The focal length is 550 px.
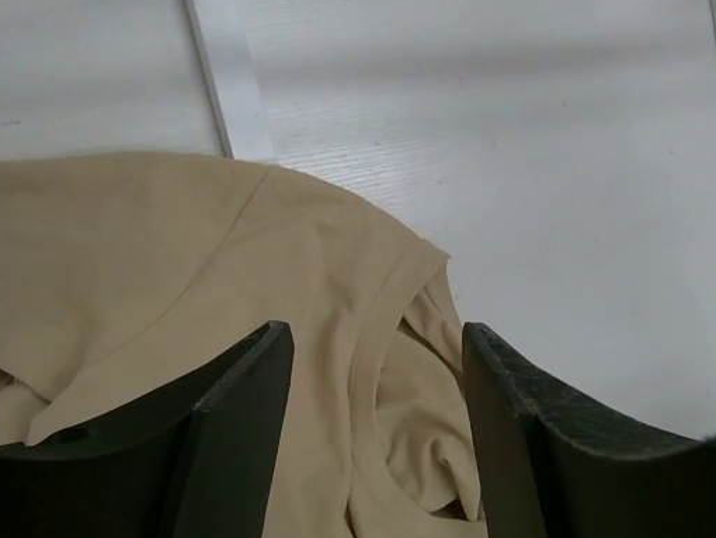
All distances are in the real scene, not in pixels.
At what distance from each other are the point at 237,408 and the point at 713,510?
0.081 m

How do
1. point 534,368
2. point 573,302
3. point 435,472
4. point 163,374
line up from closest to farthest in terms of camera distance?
1. point 534,368
2. point 163,374
3. point 435,472
4. point 573,302

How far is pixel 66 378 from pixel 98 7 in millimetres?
239

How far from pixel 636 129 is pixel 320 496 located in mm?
420

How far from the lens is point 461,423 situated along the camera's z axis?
0.361m

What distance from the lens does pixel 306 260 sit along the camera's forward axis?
361mm

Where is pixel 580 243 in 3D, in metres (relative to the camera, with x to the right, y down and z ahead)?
(0.191, -0.022, 0.459)

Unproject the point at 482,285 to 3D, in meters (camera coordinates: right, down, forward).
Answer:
(0.098, 0.013, 0.427)

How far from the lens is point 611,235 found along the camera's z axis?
0.469m

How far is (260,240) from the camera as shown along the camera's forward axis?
1.167ft

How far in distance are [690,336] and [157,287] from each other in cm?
45.1

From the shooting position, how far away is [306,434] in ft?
1.135

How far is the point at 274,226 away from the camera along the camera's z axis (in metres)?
0.359

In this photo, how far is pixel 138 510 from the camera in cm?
6.4

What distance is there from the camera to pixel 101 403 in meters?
0.315

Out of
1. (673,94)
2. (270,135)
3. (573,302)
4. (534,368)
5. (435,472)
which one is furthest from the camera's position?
(673,94)

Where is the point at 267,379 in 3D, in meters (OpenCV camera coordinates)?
(-0.020, 0.025, 0.125)

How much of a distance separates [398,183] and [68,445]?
1.195 ft

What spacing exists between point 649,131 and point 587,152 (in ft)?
0.262

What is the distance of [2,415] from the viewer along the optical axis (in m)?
0.312

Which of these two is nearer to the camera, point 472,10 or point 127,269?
point 127,269

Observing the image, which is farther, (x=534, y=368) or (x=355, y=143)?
(x=355, y=143)

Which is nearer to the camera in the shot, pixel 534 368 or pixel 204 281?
pixel 534 368
